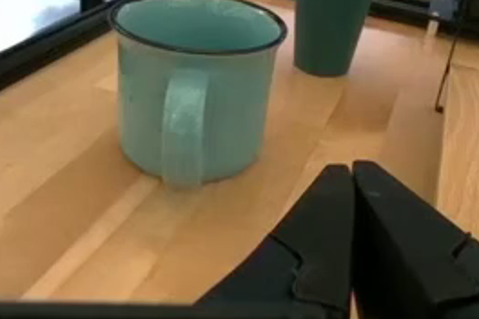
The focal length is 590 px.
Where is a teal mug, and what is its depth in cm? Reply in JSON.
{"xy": [222, 71], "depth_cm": 34.0}
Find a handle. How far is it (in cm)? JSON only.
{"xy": [185, 102], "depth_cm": 32.6}
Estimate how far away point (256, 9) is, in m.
0.418
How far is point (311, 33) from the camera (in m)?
0.552
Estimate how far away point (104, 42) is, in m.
0.557
